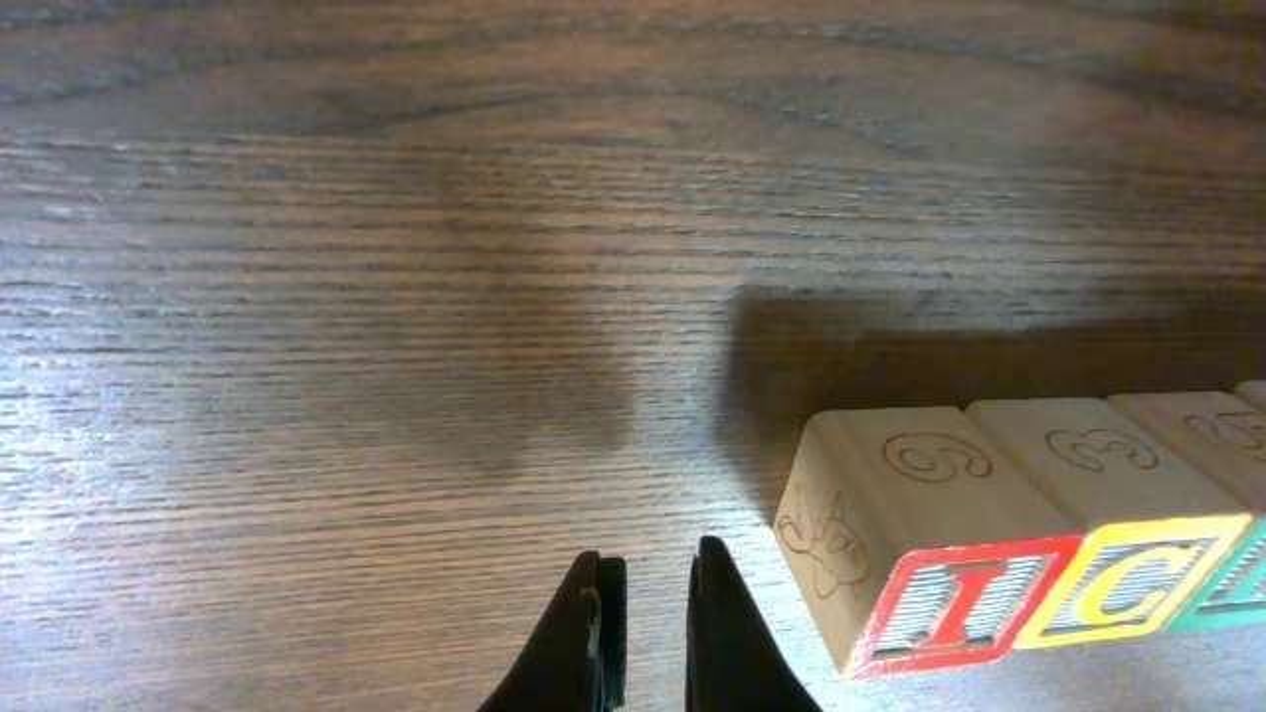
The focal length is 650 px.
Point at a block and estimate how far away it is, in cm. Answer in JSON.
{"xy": [930, 544], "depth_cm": 8.5}
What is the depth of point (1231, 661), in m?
0.200
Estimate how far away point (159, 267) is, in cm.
7.6
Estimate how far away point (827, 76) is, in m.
0.079
